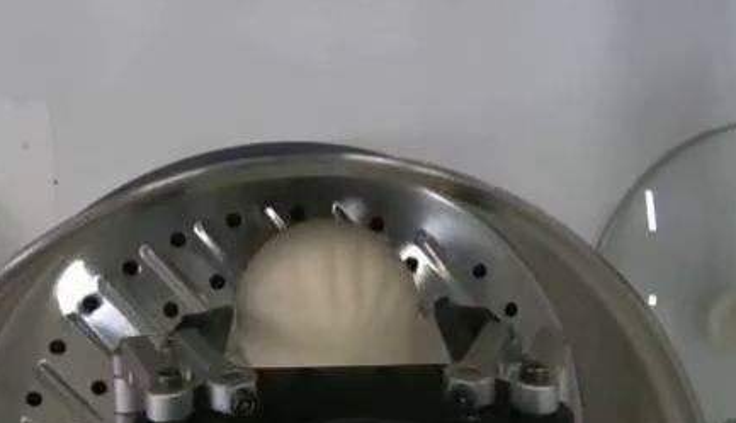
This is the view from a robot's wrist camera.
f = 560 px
From the viewpoint of this photo, the point at (529,41) is 16.3 inches away.
The camera sees the baozi @ (334,279) at a depth of 9.2 inches.
The direct distance between the baozi @ (334,279) and the point at (502,143) works out to 9.1 inches.
